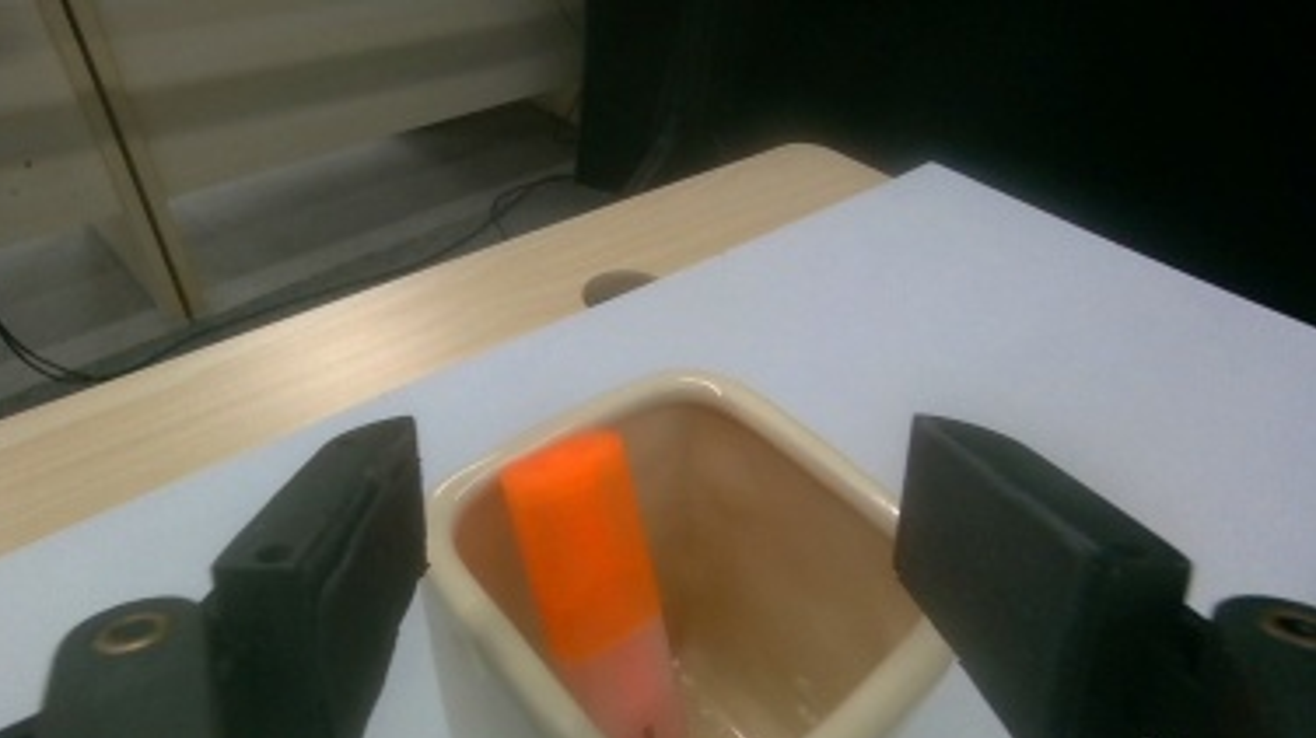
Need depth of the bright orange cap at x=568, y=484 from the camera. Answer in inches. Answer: Close to 5.6 inches.
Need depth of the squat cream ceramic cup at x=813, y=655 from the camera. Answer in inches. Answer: Close to 7.2 inches.
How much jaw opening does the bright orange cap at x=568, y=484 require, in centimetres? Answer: Approximately 2.4 centimetres.
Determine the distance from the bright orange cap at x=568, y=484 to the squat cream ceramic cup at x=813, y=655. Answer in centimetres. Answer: 8.3 centimetres or so.
